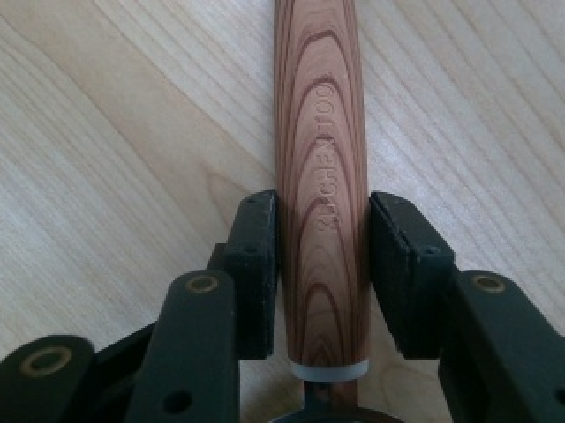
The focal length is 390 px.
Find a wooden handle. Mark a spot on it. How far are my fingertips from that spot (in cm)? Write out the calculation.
Where the fingertips would meet: at (331, 233), depth ≈ 11.2 cm
Wooden handle: at (322, 154), depth ≈ 8.6 cm
Ahead = object depth - fingertip depth = 8.6 - 11.2 = -2.6 cm
Right of the fingertips ≈ -0.4 cm
Down from the fingertips ≈ -1.9 cm
Distance = sqrt(ahead^2 + right^2 + down^2) = sqrt((-2.6)^2 + (-0.4)^2 + (-1.9)^2) = 3.2 cm
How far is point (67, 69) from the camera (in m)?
0.108
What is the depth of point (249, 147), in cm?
10.9
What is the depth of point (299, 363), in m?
0.085
